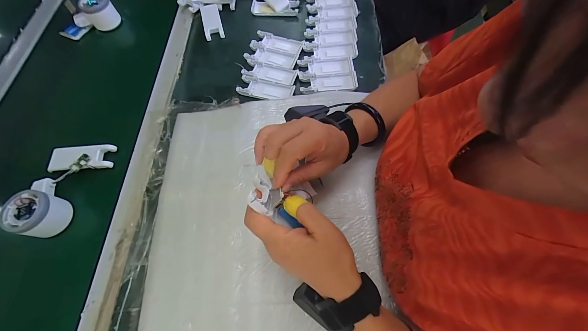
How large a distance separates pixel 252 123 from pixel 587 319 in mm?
403

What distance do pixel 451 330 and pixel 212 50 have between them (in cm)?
57.1

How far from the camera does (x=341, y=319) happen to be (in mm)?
234

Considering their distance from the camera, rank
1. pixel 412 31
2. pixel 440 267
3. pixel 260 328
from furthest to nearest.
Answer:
pixel 412 31, pixel 260 328, pixel 440 267

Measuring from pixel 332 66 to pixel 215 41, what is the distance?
0.843 ft

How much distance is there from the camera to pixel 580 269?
141mm

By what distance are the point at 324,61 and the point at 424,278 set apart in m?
0.41

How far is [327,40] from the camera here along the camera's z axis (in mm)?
513

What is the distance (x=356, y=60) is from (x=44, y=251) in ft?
2.02

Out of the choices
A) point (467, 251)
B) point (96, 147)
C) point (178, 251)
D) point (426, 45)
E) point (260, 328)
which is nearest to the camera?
point (467, 251)

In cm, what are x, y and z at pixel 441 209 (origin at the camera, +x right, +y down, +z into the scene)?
(13.5, 4.0, 23.0)

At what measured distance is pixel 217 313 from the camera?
0.32 m

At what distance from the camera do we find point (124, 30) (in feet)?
1.94

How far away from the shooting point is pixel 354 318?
9.01 inches

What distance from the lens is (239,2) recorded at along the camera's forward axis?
58.3 cm

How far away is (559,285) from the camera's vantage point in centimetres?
14.7

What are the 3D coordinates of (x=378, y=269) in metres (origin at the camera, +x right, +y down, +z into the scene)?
(0.111, 0.138, 0.332)

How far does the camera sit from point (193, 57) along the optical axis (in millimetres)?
514

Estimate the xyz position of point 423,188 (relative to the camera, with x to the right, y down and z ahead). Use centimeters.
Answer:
(13.9, 2.5, 26.9)

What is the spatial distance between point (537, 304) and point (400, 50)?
0.82 metres

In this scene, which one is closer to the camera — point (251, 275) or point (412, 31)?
point (251, 275)

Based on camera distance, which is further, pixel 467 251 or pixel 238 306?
pixel 238 306

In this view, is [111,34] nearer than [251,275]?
No
